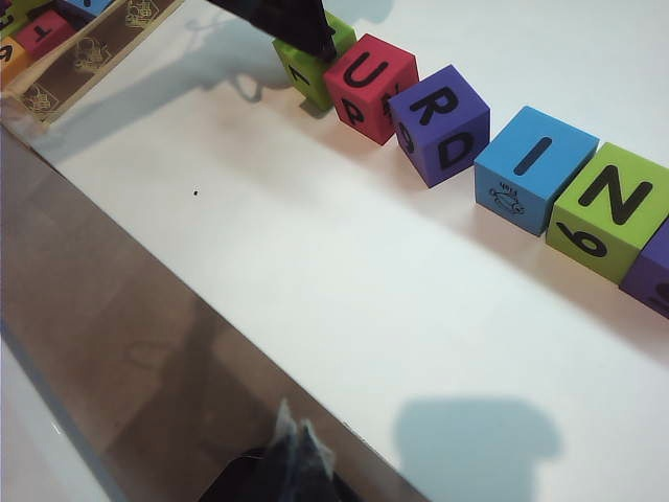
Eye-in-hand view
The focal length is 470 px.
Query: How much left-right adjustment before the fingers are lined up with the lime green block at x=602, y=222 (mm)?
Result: right by 146 mm
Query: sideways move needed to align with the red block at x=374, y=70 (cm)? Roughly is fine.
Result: right by 3 cm
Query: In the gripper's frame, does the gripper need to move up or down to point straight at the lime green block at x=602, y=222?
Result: down
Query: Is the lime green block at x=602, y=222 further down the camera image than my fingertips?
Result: nope
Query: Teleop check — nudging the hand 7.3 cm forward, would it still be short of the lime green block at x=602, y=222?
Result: yep
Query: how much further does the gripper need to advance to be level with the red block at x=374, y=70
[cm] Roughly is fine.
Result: 31 cm
